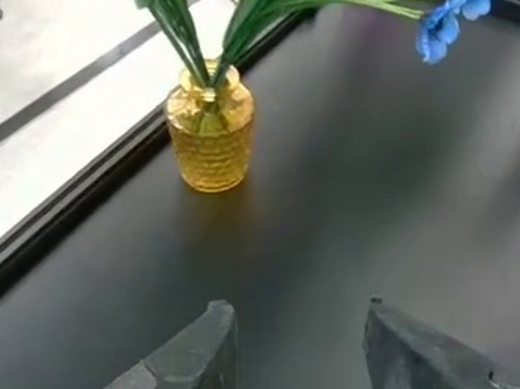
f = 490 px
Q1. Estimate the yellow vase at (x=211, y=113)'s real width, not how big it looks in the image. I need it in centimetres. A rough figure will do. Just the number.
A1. 6

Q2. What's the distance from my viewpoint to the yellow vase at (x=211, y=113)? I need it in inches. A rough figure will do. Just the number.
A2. 15

